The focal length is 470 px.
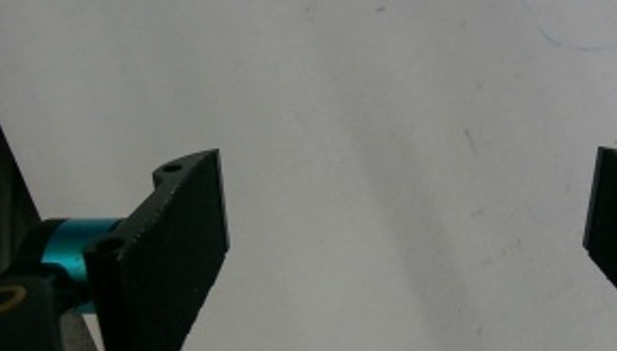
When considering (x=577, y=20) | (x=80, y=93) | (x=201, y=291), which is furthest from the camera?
(x=80, y=93)

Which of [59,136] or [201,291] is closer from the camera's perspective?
[201,291]

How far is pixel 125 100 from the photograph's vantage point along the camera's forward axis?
277 millimetres

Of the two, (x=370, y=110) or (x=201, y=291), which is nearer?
(x=201, y=291)

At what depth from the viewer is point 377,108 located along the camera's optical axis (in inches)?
10.23

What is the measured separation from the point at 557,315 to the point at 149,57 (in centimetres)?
27.3

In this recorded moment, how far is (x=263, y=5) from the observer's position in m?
0.267

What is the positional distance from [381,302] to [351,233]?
1.63 inches

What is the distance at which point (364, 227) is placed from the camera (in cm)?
26.1

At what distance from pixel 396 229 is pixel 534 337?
0.316 feet

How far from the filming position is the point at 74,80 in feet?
0.919

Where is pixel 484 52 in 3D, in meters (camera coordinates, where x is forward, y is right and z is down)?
(0.252, 0.100, -0.069)

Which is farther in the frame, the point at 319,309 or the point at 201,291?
the point at 319,309

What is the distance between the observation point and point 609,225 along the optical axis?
91 millimetres

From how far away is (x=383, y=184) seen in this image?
26.0cm

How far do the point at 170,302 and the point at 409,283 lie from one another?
19.9 cm

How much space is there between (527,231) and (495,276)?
0.031 metres

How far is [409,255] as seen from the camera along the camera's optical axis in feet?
0.849

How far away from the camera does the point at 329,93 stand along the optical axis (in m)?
0.263

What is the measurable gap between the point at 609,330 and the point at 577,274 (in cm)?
3.5

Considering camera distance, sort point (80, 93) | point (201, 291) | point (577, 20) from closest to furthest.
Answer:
point (201, 291), point (577, 20), point (80, 93)

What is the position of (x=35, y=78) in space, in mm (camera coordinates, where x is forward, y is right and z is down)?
(283, -157, -56)

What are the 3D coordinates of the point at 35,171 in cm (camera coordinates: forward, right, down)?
(28.3, -15.5, -0.3)
